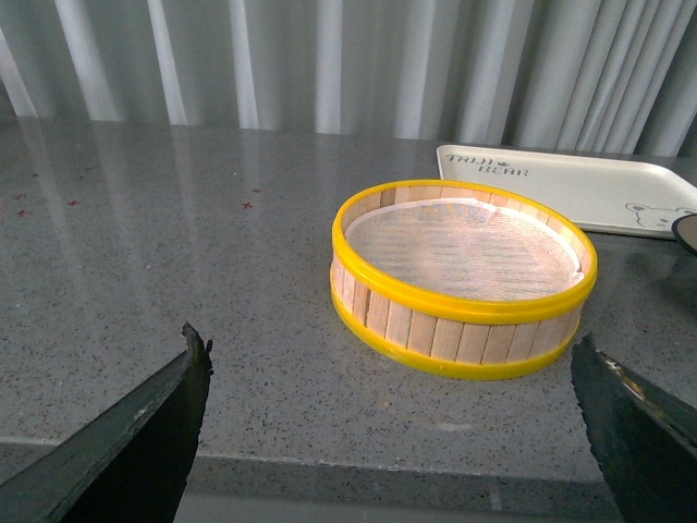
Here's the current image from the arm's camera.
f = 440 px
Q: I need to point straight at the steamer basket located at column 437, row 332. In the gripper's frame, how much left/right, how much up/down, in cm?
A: 5.2cm to the right / 11.5cm down.
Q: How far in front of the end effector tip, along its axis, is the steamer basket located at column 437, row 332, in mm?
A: 156mm.
